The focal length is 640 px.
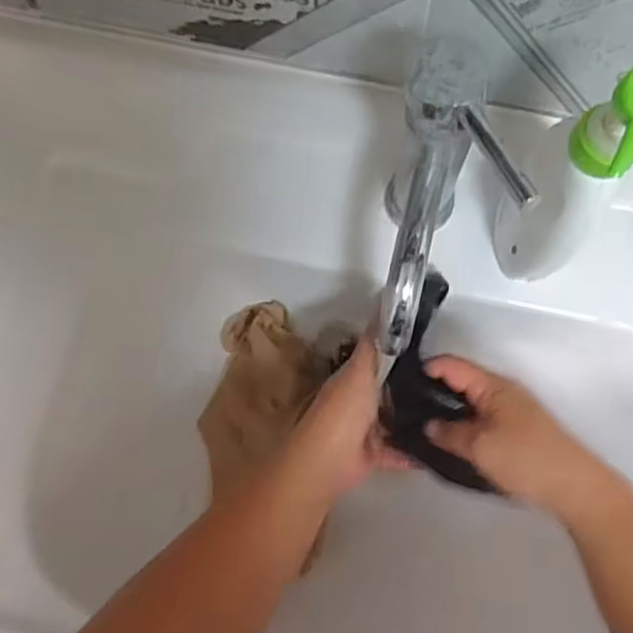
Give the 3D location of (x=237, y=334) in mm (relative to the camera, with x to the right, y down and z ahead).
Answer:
(-66, 15, 567)

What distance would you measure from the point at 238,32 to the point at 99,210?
17.2cm

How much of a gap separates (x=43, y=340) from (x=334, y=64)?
0.971 feet

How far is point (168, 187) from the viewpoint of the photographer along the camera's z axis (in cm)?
52.9

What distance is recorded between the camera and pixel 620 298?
504 mm

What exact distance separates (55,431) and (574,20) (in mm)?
449

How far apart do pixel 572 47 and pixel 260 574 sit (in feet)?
1.195

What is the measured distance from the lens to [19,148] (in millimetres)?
501

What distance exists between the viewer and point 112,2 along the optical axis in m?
0.470

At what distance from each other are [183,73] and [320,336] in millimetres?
244

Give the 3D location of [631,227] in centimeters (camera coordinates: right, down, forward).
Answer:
(25.0, -7.0, 48.9)

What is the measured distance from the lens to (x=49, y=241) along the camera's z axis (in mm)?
505

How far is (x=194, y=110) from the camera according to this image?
20.22 inches

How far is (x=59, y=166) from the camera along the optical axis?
50.6 centimetres

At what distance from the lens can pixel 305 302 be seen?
1.892 ft

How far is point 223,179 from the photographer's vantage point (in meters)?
0.539

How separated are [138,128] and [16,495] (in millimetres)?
288

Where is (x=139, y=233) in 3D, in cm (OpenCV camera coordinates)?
(-13.8, -6.6, 52.5)
